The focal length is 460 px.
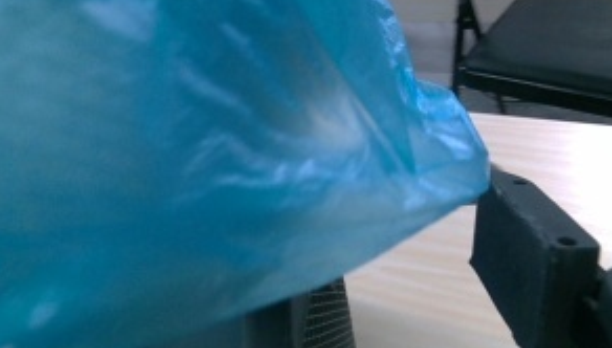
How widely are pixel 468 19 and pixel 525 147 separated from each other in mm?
676

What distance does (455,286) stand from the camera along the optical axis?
0.853 feet

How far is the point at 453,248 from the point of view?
0.921 feet

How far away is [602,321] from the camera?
2.41 inches

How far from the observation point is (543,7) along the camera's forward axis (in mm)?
976

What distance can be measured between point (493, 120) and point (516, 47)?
622mm

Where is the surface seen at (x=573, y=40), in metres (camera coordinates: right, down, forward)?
(0.532, -0.266, 0.852)

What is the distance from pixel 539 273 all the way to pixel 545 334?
0.40 inches

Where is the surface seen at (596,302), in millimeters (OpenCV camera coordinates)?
(44, 20, 65)

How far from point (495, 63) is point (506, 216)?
34.63 inches

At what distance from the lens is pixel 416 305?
0.26 metres

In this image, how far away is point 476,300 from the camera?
0.820ft

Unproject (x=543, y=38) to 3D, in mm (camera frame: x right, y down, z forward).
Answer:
(486, -277, 881)

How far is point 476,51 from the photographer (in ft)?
2.98

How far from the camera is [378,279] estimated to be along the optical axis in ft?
0.91

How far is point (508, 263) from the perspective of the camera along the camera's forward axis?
82 millimetres

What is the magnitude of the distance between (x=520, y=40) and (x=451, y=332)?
834mm
